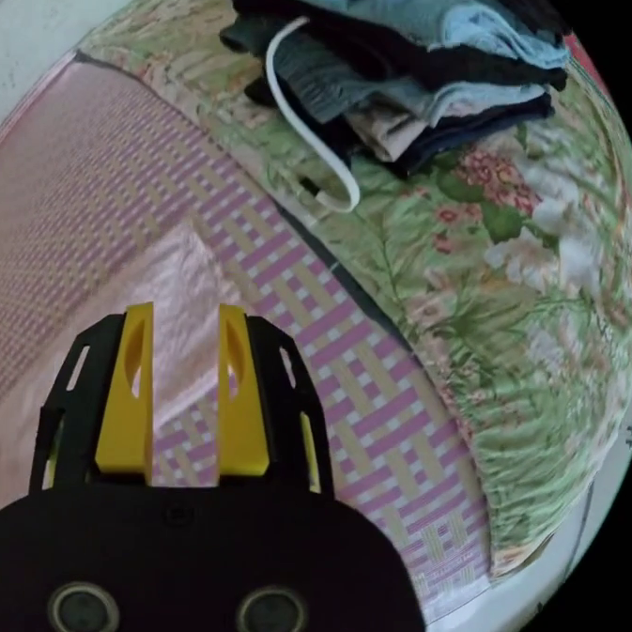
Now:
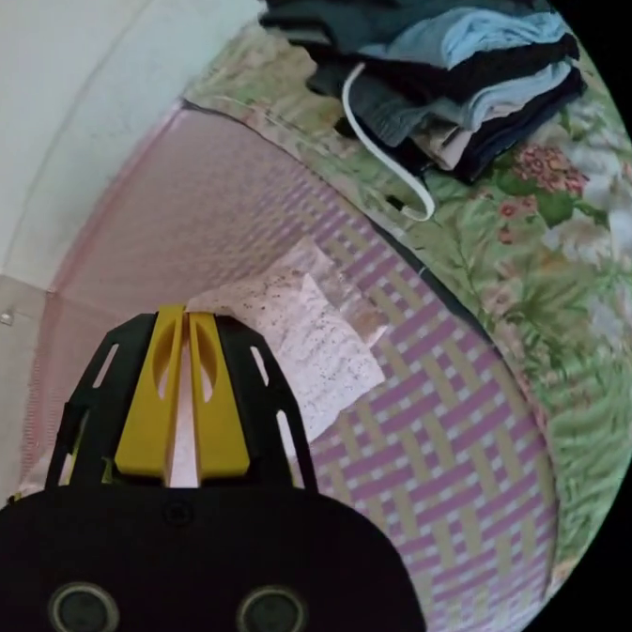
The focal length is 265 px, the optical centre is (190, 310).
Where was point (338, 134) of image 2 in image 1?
[247, 99]
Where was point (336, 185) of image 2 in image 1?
[238, 157]
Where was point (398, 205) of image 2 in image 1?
[313, 189]
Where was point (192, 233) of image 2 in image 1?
[70, 203]
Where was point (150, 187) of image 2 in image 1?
[29, 147]
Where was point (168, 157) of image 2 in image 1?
[52, 113]
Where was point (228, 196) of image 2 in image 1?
[112, 161]
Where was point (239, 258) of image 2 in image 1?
[121, 237]
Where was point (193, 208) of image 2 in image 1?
[73, 173]
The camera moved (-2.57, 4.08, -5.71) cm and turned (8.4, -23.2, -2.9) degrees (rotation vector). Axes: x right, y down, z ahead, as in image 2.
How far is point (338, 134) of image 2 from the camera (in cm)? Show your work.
In image 1: (247, 99)
Lens distortion: too large to triangulate
Depth by eye ≈ 33.0 cm
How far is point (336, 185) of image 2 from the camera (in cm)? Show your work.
In image 1: (238, 157)
Lens distortion: too large to triangulate
Depth by eye ≈ 34.9 cm
